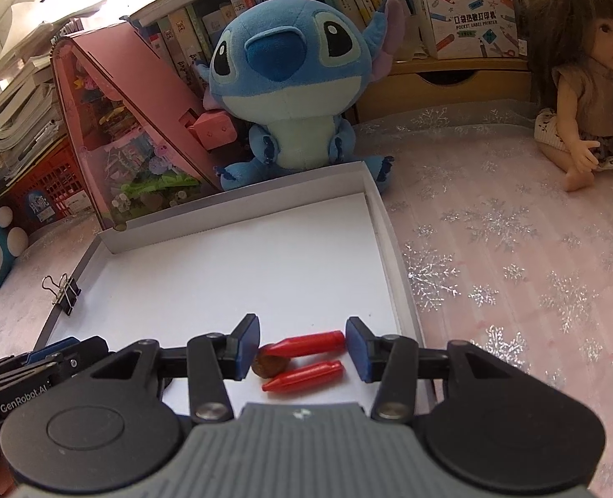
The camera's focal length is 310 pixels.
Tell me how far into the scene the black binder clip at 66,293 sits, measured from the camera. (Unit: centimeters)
24.1 cm
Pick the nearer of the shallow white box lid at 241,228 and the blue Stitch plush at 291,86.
The blue Stitch plush
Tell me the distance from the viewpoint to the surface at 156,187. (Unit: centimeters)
30.7 cm
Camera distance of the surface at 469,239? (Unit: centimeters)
20.8 cm
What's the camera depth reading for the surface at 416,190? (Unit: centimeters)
26.3 cm
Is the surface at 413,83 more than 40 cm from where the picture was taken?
No
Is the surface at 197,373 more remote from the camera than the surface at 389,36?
No
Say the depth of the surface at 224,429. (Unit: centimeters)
5.0 cm
